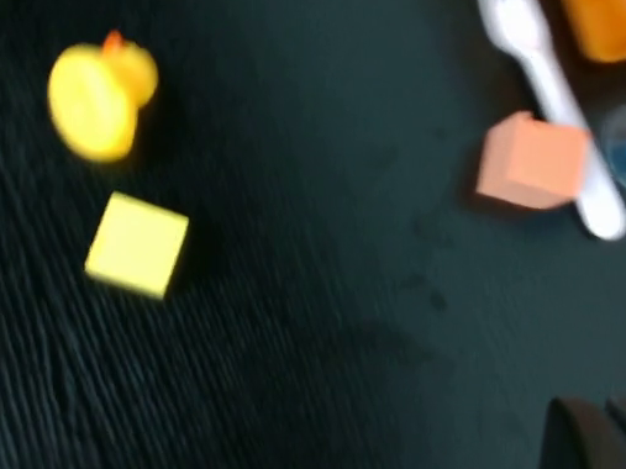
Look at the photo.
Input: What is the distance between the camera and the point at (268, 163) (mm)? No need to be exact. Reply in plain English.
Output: About 335 millimetres.
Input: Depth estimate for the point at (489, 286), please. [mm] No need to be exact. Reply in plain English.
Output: Roughly 353 millimetres from the viewpoint.
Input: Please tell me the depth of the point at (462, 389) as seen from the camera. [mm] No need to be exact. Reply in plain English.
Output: Maybe 340 millimetres.
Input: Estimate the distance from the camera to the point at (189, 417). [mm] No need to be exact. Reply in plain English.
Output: It's 316 millimetres away.
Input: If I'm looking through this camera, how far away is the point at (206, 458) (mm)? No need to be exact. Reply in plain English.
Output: It's 316 millimetres away.
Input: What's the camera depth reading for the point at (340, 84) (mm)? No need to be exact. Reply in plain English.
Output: Around 349 millimetres.
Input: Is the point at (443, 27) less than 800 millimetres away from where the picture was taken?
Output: Yes
